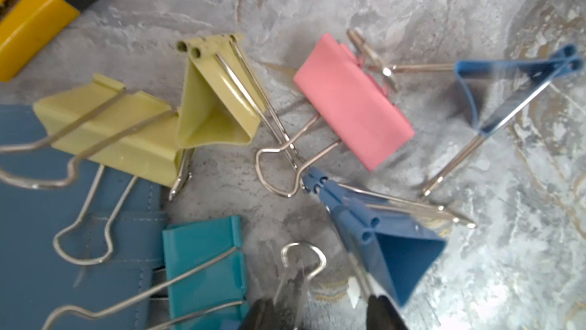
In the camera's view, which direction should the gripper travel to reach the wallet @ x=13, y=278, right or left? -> left
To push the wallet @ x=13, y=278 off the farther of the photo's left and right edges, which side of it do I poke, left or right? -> left
